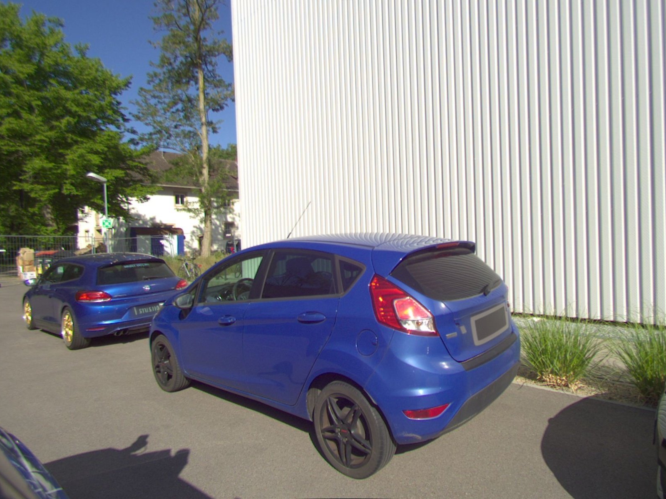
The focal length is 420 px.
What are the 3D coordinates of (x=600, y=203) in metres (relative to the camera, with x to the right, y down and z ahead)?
(3.60, -0.60, 5.45)

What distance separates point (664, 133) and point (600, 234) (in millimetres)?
1371

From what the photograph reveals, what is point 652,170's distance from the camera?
5.02 meters

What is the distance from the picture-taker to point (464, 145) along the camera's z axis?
680 centimetres

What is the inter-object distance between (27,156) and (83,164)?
5278 millimetres

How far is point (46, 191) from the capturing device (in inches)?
834

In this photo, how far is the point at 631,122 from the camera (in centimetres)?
515

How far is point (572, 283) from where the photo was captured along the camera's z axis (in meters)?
5.63

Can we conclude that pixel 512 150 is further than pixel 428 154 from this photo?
No

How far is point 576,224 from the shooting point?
5651 millimetres

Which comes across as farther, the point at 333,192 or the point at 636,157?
the point at 333,192

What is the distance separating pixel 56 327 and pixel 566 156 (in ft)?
28.6

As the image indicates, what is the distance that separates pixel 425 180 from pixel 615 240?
10.1 feet

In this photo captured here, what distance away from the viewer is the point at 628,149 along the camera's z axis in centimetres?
523

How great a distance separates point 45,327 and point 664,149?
9.90 m

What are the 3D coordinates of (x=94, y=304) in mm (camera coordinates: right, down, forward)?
(-3341, 745, 5988)

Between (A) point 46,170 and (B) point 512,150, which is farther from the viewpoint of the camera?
(A) point 46,170

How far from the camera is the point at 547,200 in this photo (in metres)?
5.89

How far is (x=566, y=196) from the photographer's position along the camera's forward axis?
573cm

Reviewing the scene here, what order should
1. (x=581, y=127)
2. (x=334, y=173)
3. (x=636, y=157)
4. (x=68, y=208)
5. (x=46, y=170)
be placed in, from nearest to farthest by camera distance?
(x=636, y=157)
(x=581, y=127)
(x=334, y=173)
(x=46, y=170)
(x=68, y=208)

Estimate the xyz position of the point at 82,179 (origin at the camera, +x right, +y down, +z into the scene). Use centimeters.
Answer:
(-1294, -355, 2208)

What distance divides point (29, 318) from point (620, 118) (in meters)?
10.3

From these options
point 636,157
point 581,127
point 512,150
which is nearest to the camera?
point 636,157
